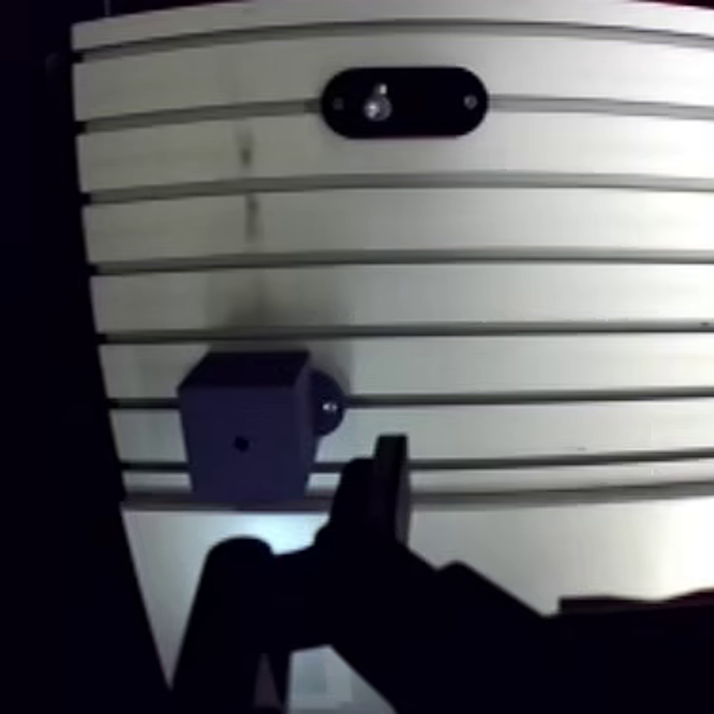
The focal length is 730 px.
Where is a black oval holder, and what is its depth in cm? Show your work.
Location: (405, 103)
Edge pixels: (317, 104), (486, 100)
Apparent size = sqrt((486 - 317)**2 + (104 - 100)**2) = 169 px
Physical size ~ 10.5 cm
Distance from the camera = focal length * physical size / apparent size = 730 * 10.5 / 169 = 45.4 cm
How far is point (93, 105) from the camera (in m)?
0.425
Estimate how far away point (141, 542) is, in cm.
51.3
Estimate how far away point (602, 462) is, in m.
0.530
